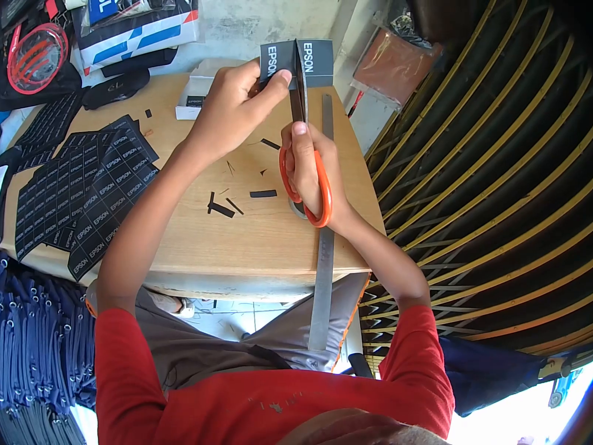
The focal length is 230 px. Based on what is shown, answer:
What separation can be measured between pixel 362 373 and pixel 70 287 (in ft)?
3.66

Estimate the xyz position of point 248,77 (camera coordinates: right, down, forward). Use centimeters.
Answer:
(-3.9, -12.7, 16.6)

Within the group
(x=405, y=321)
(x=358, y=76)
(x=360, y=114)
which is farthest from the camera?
(x=360, y=114)

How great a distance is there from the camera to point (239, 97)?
17.4 centimetres

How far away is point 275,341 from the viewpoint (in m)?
0.47

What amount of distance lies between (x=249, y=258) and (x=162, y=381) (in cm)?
34.5

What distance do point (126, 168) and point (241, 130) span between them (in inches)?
11.76

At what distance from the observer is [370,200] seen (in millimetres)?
425

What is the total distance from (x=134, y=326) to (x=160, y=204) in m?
0.16

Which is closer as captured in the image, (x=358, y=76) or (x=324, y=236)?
(x=324, y=236)

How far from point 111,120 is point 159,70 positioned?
270 millimetres

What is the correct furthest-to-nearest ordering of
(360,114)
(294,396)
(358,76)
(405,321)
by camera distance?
(360,114) > (358,76) > (405,321) > (294,396)

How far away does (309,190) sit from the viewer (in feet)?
0.78

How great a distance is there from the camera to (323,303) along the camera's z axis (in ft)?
1.03

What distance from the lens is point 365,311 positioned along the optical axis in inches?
42.06

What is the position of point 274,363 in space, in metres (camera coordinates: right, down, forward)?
(-0.039, 0.286, 0.396)

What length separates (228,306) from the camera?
0.95 meters

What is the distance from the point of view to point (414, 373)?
0.686 ft

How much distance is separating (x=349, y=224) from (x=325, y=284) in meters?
0.10

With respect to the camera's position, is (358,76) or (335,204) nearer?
(335,204)

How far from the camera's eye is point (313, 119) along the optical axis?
49.7 centimetres

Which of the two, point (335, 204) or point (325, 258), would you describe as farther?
point (325, 258)

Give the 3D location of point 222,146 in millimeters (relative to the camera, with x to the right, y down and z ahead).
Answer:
(-70, -73, 202)
